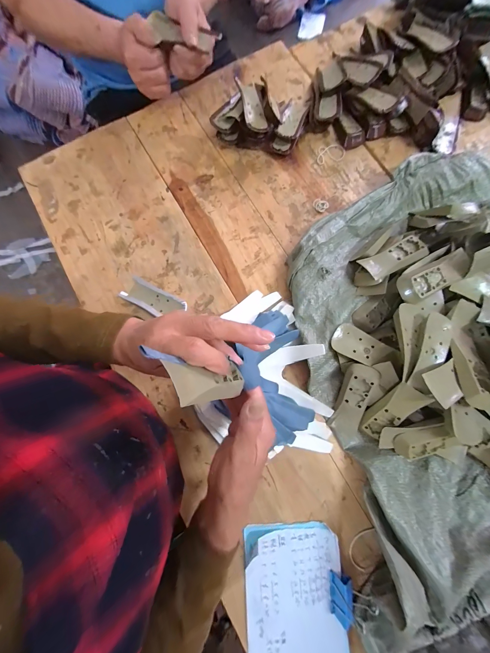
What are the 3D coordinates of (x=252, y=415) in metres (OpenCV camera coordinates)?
(0.007, 0.078, 0.209)

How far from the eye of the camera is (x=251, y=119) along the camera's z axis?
415 mm

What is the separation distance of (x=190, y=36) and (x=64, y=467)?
581mm

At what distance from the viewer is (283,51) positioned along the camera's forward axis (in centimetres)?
51.3

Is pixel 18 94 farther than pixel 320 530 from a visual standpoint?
Yes

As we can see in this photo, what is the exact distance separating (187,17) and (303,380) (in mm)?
590

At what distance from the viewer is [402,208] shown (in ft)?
1.401

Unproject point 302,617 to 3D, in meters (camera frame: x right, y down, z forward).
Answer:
(0.079, 0.400, 0.328)

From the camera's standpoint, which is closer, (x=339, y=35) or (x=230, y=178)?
(x=230, y=178)

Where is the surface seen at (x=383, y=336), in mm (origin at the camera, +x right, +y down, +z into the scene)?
(216, 15, 372)

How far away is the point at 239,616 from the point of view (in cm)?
33.5

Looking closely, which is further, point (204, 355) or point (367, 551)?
point (367, 551)

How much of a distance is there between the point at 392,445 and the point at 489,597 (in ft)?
0.633

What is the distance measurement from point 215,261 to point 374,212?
0.934 feet

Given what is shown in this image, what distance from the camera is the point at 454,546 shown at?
31.0 cm

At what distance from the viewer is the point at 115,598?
0.167 m

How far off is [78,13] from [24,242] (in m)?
1.124

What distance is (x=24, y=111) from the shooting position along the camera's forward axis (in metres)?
1.117

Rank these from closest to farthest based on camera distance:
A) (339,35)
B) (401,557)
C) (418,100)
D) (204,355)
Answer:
(204,355) < (401,557) < (418,100) < (339,35)

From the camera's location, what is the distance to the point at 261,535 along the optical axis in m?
0.341

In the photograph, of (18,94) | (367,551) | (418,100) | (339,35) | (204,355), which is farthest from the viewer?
(18,94)

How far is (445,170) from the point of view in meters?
0.409

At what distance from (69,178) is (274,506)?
2.203 feet
